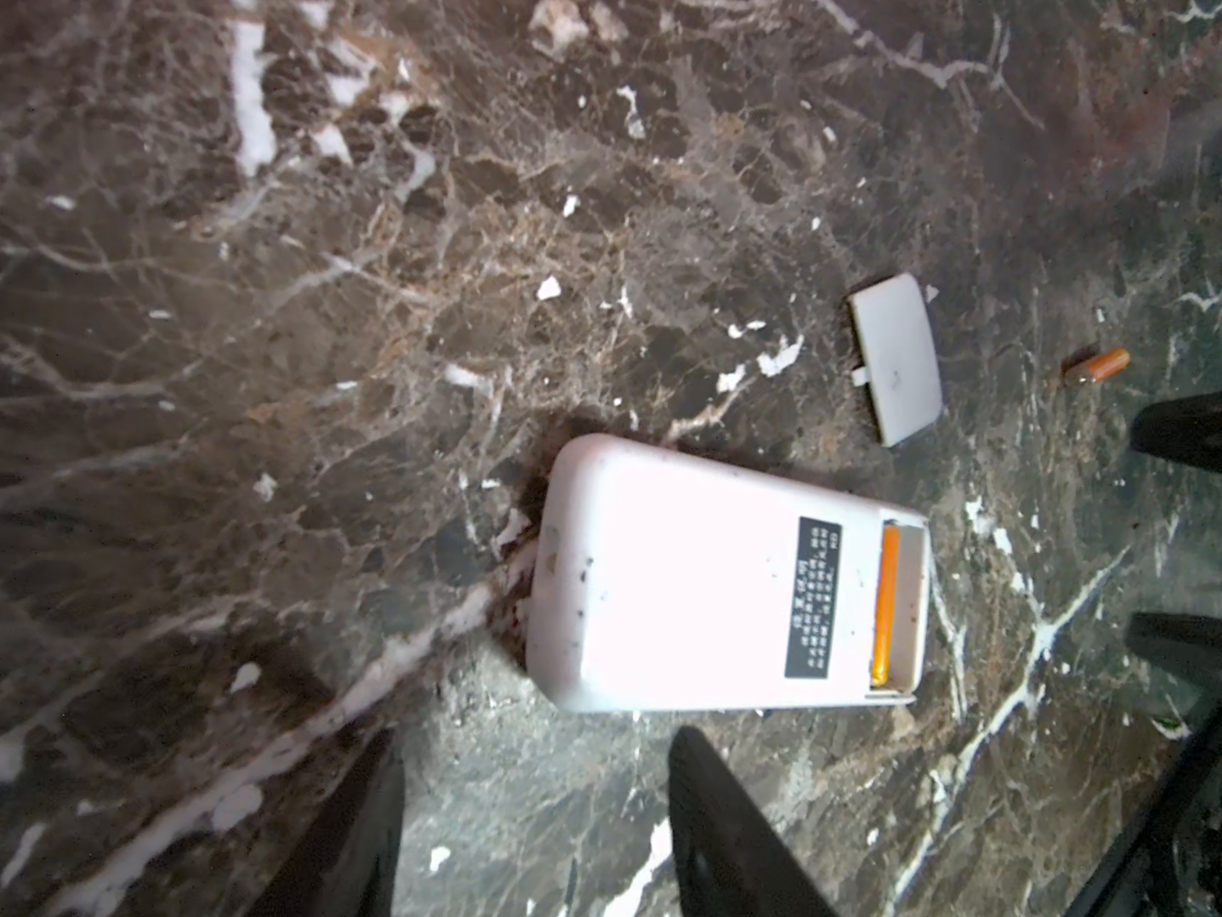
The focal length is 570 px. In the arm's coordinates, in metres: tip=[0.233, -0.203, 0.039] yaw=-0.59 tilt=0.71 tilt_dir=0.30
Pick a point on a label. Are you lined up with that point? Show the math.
Label: pixel (818, 535)
Going straight down, the gripper lands at: (458, 700)
Error right in the image ≈ 0.090 m
Error up in the image ≈ 0.029 m
Image right, in the arm's axes = (cos(yaw), sin(yaw)) = (cos(-0.59), sin(-0.59)) = (0.831, -0.556)
Image up, in the arm's axes = (-sin(yaw), cos(yaw)) = (0.556, 0.831)
Move = error right · image right + error up · image up = 0.090 · (0.831, -0.556) + 0.029 · (0.556, 0.831) = (0.091, -0.026) m
Target = tip + move = (0.233, -0.203) + (0.091, -0.026) = (0.324, -0.229) m
Distance to move = √(0.091² + (-0.026)²) = 0.095 m
Lined up (within 0.02 m)? 0.095 ≥ 0.02, so no
